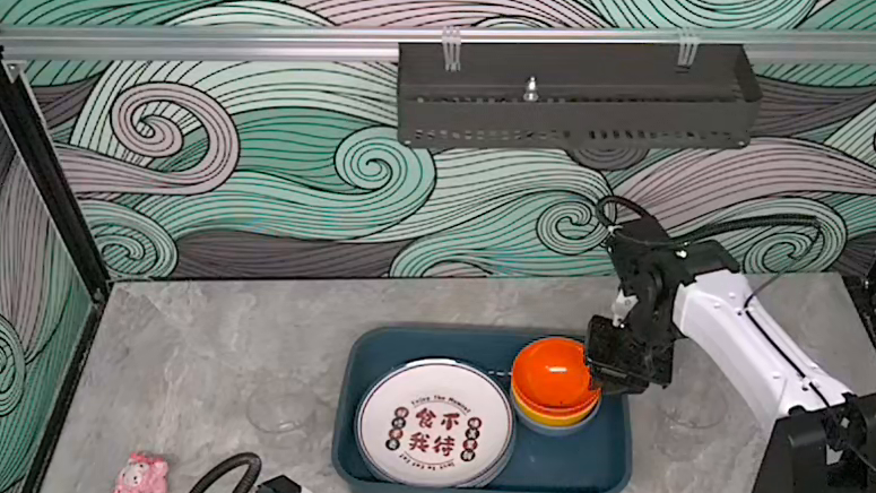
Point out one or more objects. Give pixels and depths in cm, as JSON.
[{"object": "clear drinking glass", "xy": [283, 418], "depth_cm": 104.6}, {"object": "white plate red circle characters", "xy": [439, 423], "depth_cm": 104.4}, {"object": "yellow bowl", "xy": [544, 423], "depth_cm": 102.4}, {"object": "blue bowl", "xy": [532, 425], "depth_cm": 102.7}, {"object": "teal plastic bin", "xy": [425, 414], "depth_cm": 105.5}, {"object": "small pink toy", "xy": [144, 475], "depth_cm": 98.5}]
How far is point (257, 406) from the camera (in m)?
1.071
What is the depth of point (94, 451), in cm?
105.1
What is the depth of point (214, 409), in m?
1.096
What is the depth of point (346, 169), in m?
1.152
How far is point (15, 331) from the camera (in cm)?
106.5
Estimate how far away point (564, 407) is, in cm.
101.8
